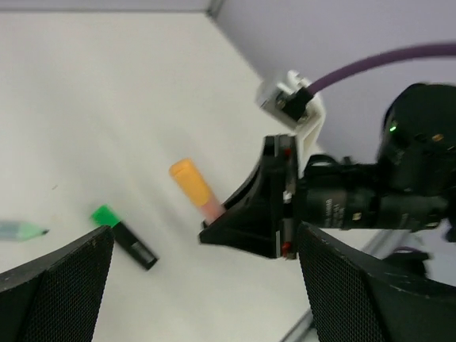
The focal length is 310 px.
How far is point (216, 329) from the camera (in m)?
0.410
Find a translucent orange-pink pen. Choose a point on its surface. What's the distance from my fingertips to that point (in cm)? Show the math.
Where the fingertips would meet: at (203, 230), depth ~ 14.9 cm
Translucent orange-pink pen: at (183, 171), depth ~ 28.1 cm
Ahead = object depth - fingertip depth = 28.1 - 14.9 = 13.2 cm
Right of the fingertips ~ -1.9 cm
Down from the fingertips ~ -3.7 cm
Total distance = sqrt(ahead**2 + right**2 + down**2) = sqrt(13.2**2 + (-1.9)**2 + (-3.7)**2) = 13.8 cm
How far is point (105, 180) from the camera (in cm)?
45.2
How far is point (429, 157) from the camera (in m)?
0.192
